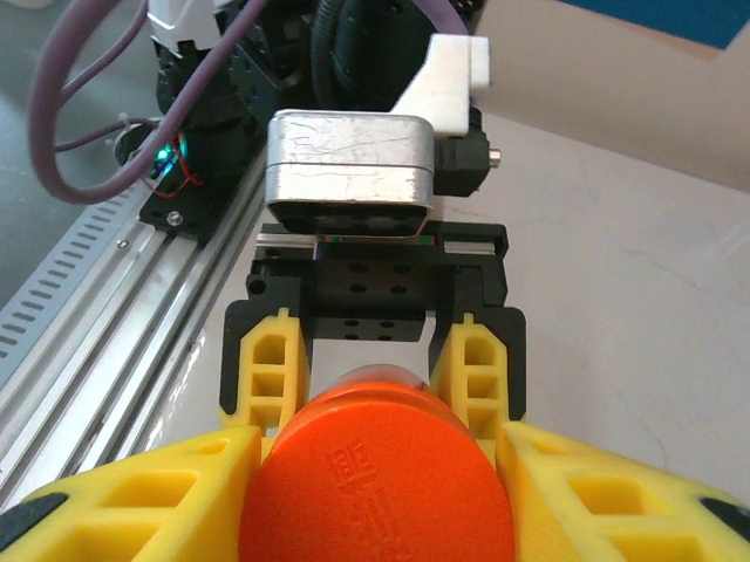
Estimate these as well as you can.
the orange cap @ (375,499) fingertip range (cm):
2
